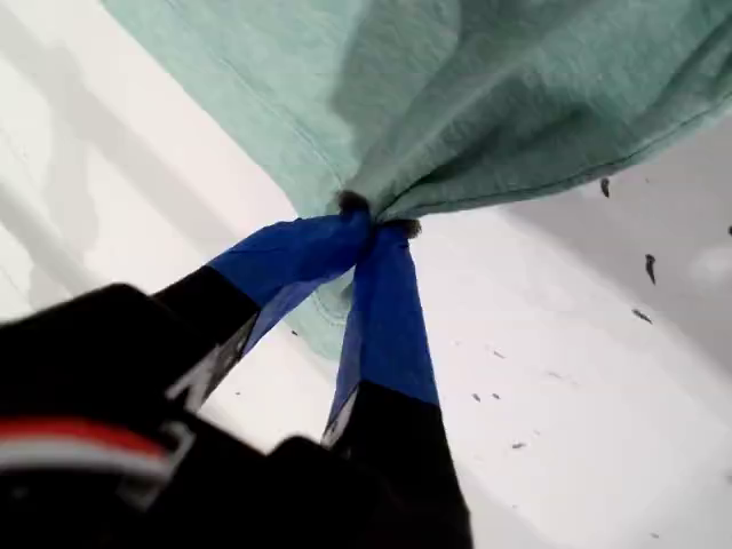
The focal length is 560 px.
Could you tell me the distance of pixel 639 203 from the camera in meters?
0.175

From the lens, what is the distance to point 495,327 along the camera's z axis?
230 mm

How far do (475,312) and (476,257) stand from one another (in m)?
0.026

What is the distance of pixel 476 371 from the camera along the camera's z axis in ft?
0.813

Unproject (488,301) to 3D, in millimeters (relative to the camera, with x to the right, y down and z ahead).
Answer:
(51, 11, 225)

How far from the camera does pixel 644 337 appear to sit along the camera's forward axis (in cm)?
19.8

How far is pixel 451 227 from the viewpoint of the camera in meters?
0.217

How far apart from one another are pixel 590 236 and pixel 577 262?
0.038 feet

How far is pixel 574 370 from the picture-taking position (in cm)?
22.0

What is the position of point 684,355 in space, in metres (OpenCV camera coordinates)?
(0.110, 0.028, 0.194)

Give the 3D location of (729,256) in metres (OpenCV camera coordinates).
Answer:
(0.110, -0.005, 0.169)

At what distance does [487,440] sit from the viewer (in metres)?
0.267

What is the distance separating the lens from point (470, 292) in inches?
8.97

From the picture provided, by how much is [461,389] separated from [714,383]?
0.100m

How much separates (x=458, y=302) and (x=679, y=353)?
0.266ft

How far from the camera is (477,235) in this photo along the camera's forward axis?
0.696 feet

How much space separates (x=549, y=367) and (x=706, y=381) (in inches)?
2.10

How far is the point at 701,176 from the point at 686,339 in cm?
5.8
